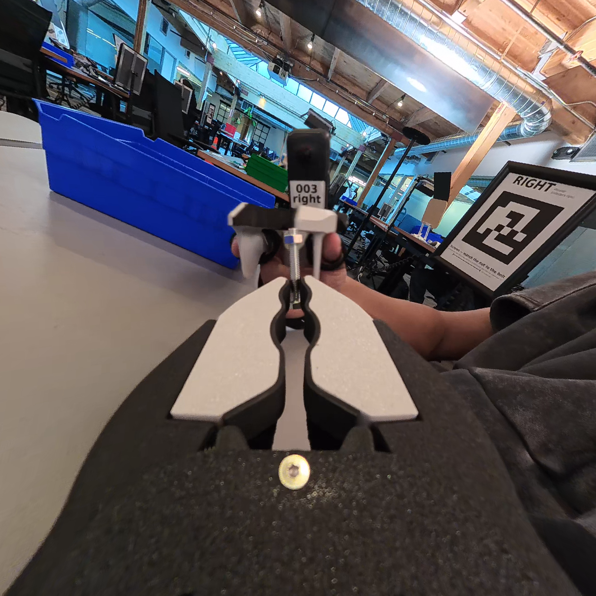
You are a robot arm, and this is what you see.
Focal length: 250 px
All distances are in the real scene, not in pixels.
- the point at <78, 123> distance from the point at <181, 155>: 0.21 meters
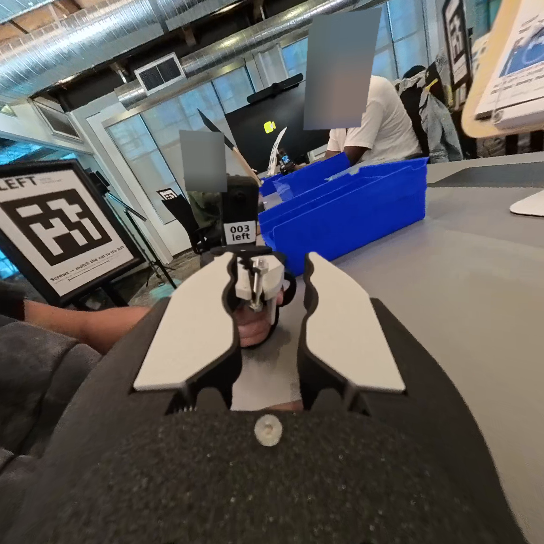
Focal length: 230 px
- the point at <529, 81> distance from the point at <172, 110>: 5.48 meters
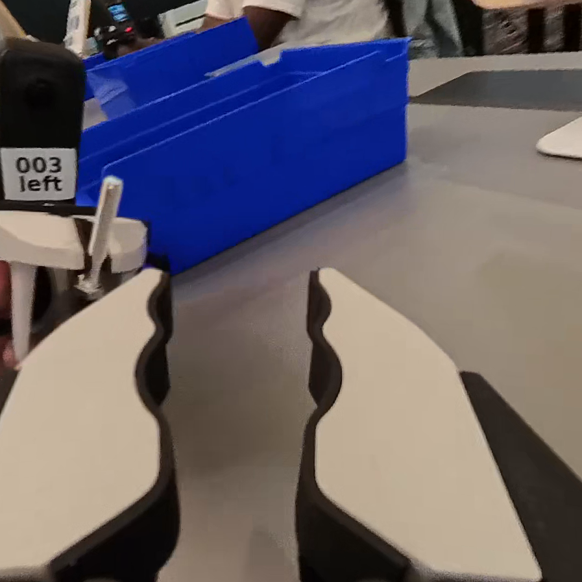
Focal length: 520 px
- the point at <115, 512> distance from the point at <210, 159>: 0.36 meters
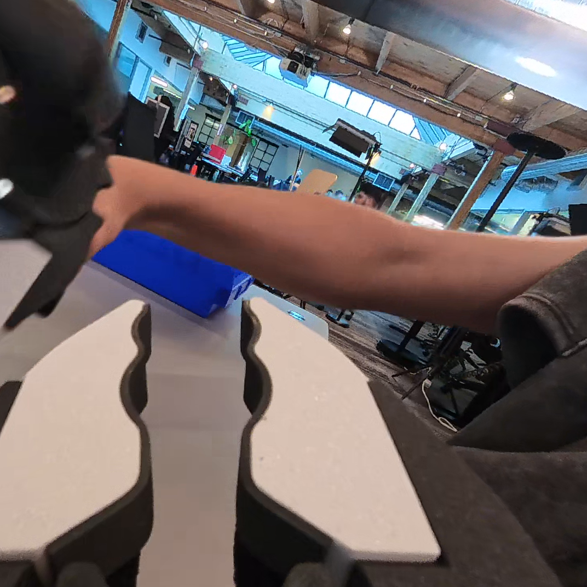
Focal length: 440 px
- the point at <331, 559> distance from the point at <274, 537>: 0.01 meters
